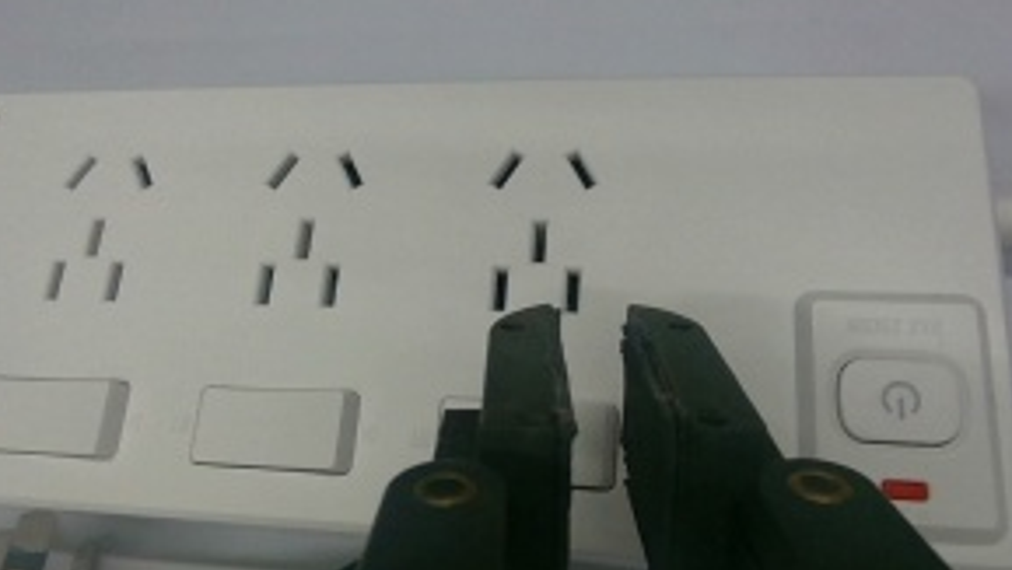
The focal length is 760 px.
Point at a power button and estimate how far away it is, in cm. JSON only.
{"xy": [898, 389], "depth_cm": 11.8}
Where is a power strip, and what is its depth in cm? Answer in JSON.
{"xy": [201, 274], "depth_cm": 14.3}
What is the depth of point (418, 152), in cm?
14.5
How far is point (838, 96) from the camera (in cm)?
13.6
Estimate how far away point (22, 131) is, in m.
0.160
